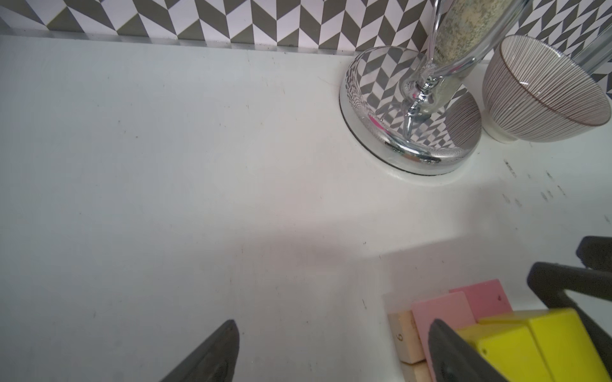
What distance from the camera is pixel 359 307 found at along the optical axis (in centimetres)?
14.0

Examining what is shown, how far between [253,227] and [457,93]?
0.245 meters

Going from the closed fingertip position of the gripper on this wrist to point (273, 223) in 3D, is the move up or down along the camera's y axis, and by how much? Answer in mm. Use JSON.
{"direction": "up", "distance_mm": 41}

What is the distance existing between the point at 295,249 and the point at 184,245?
0.228ft

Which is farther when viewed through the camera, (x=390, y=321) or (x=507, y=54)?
(x=507, y=54)

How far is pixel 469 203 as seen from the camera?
0.197 meters

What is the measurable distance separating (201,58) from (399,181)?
8.66 inches

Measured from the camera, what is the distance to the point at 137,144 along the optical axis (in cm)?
15.6

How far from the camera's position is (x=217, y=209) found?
0.148 m

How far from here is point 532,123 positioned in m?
0.191

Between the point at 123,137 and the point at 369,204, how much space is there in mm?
191

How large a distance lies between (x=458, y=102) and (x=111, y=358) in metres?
0.326

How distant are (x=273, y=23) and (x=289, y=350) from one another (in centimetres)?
29.9

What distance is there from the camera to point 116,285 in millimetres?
118

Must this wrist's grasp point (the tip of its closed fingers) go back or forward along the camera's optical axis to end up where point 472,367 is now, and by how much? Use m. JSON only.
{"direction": "back", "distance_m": 0.031}

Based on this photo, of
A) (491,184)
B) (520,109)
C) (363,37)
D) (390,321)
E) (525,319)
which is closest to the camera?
(525,319)

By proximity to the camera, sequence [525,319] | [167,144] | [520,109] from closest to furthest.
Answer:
[525,319] < [167,144] < [520,109]

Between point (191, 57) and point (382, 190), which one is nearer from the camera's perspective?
point (382, 190)

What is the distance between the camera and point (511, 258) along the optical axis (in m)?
0.181

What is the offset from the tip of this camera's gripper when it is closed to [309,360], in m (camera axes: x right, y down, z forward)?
(-0.011, 0.030, 0.028)

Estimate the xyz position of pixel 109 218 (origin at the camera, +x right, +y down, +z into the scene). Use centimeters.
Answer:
(-13.6, 0.5, 13.2)

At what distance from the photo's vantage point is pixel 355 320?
136 millimetres

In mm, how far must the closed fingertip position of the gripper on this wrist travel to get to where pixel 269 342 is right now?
48

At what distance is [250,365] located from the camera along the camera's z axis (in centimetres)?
11.6

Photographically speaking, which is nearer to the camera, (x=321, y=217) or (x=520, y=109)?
(x=321, y=217)

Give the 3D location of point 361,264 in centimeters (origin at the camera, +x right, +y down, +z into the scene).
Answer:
(2.3, 3.7, 15.2)

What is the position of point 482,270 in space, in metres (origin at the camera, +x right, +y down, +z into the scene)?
(0.121, 0.045, 0.170)
